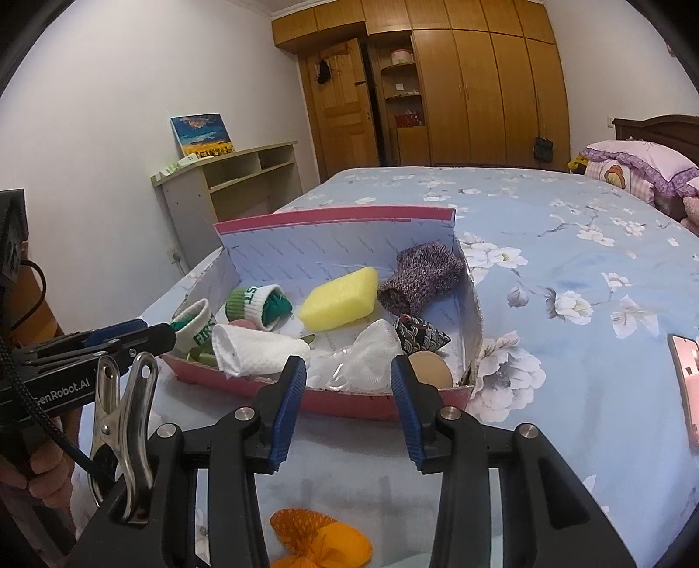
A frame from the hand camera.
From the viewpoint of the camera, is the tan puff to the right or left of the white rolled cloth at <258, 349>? right
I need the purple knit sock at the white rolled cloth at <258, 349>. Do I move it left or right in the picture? left
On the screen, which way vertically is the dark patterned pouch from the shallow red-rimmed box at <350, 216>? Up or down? down
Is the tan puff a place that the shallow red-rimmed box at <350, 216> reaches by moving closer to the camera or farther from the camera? closer
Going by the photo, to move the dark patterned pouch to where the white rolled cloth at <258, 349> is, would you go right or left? left
